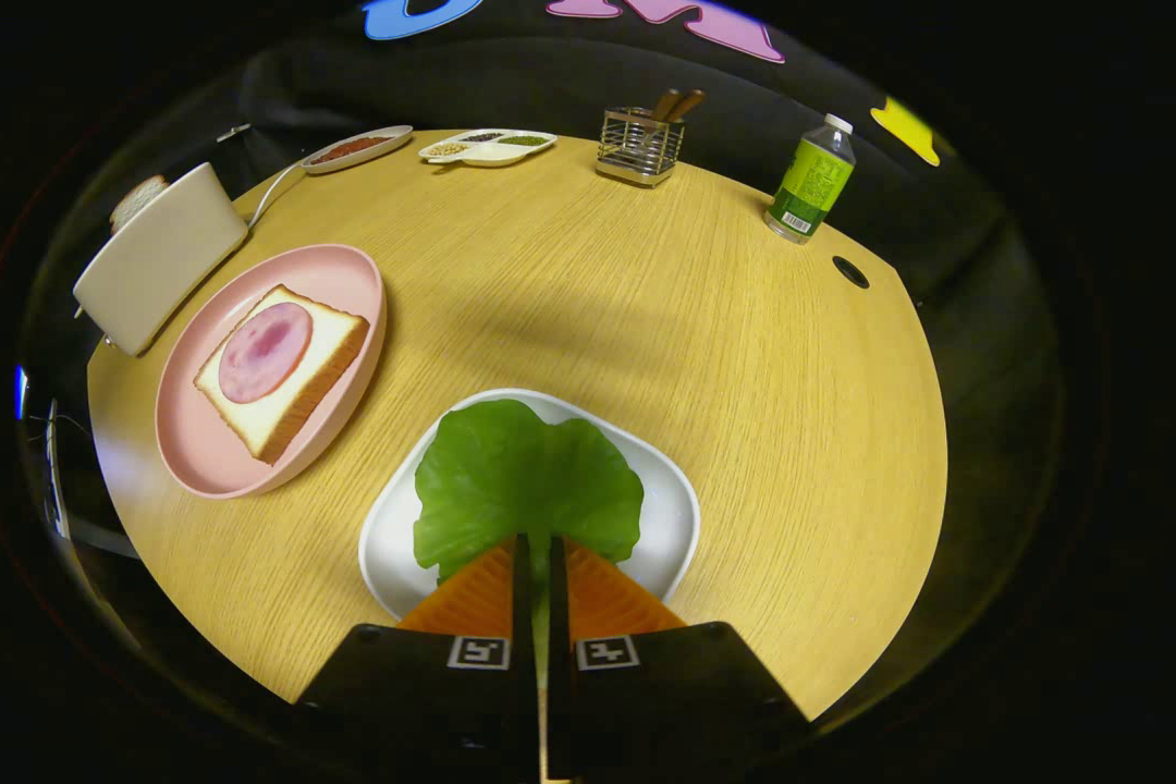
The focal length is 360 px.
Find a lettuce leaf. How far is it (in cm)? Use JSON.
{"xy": [519, 478], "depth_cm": 15.5}
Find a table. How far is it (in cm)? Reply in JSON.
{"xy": [600, 327], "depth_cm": 22.4}
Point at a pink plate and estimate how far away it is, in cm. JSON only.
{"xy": [330, 273], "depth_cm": 23.2}
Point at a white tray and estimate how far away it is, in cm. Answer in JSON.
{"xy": [672, 512], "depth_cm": 16.5}
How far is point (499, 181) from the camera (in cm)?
32.2
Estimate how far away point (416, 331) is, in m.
0.226
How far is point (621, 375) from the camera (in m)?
0.208
